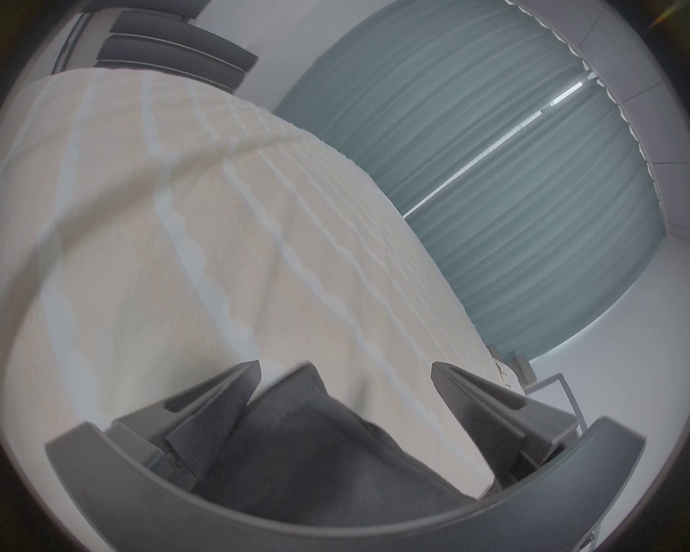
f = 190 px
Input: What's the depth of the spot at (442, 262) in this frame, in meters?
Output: About 1.251 meters.
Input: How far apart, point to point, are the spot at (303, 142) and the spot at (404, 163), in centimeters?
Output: About 104.5 centimeters.
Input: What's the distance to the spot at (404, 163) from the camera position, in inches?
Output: About 45.5 inches.
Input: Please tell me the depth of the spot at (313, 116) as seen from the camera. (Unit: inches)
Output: About 50.8 inches.
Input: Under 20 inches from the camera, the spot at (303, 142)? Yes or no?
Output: Yes.
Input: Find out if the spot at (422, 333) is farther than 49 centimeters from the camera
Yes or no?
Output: No.
